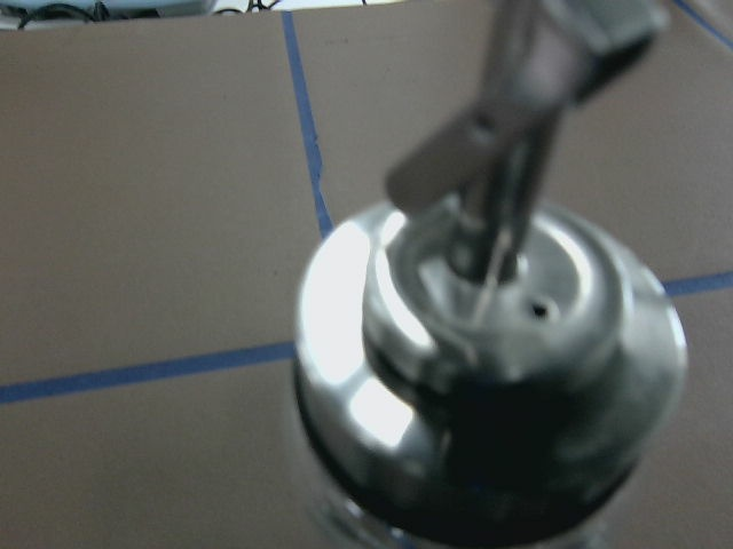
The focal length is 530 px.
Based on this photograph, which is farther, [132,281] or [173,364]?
[132,281]

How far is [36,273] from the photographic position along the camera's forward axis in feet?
0.96

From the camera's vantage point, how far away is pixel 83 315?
274mm

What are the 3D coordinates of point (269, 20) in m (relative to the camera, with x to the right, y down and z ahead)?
(-0.094, -0.243, 0.508)

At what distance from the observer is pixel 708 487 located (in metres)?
0.22

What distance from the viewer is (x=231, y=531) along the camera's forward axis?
0.677ft

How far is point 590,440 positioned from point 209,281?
20.8 centimetres

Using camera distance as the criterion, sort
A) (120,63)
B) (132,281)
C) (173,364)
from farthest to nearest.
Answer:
(120,63)
(132,281)
(173,364)

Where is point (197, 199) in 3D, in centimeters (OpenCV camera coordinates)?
(-10.8, -4.6, 33.5)

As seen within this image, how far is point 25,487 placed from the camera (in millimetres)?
216

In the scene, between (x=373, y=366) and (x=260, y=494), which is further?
(x=260, y=494)

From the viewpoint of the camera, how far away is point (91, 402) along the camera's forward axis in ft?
0.79

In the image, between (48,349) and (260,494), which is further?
(48,349)

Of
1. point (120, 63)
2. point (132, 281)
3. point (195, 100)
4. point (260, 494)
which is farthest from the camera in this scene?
point (120, 63)

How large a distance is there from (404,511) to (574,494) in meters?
0.05

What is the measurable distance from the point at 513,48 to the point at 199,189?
264 millimetres

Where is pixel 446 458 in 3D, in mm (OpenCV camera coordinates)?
(23, 54, 153)

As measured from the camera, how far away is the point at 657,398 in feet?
0.57

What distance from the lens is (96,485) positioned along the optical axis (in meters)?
0.22

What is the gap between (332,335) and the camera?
0.17 meters

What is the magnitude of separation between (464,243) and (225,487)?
0.14m

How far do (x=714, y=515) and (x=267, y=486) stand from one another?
7.17 inches

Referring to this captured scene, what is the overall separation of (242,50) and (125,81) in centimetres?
10.2
